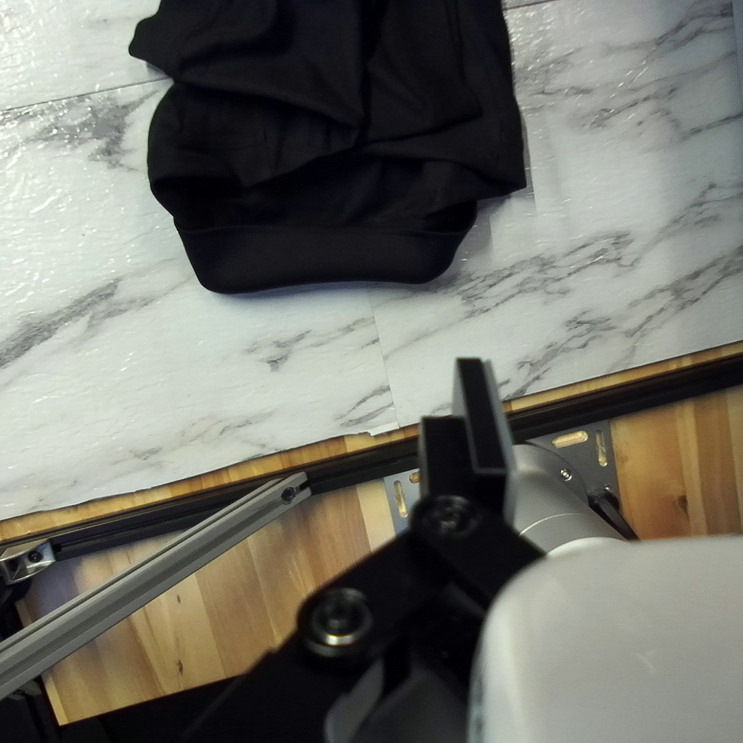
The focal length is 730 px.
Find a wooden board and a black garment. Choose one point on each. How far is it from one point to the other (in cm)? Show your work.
Wooden board: pixel (739, 457), depth ≈ 61.1 cm
Black garment: pixel (336, 124), depth ≈ 48.0 cm
Gap in the image plane ≈ 40.5 cm
Depth gap = 61.1 - 48.0 = 13.1 cm
Straight-line distance = √(gap in the image plane² + depth gap²) = √(40.5² + 13.1²) = 42.6 cm
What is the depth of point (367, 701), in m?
0.094
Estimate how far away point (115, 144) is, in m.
0.485
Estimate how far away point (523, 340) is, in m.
0.557
